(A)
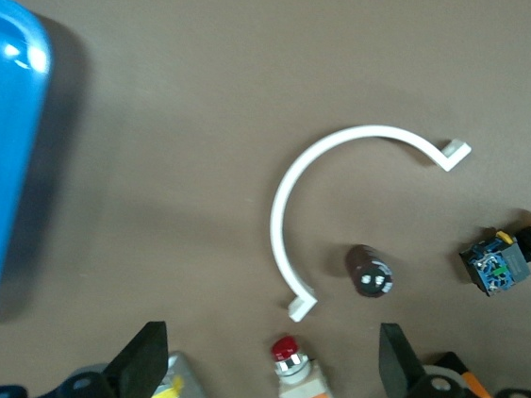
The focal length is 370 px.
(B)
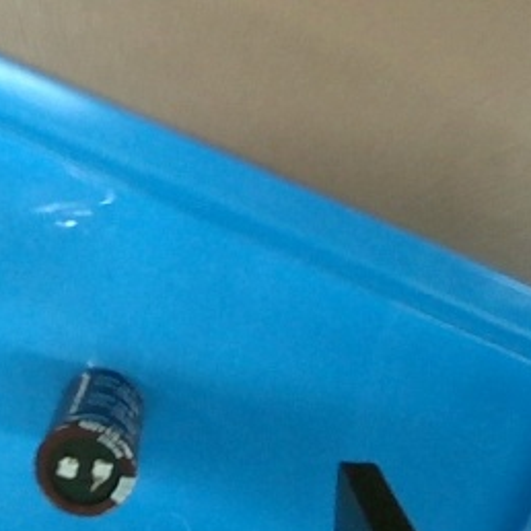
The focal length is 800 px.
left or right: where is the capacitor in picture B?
left
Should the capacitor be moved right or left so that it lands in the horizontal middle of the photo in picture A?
left
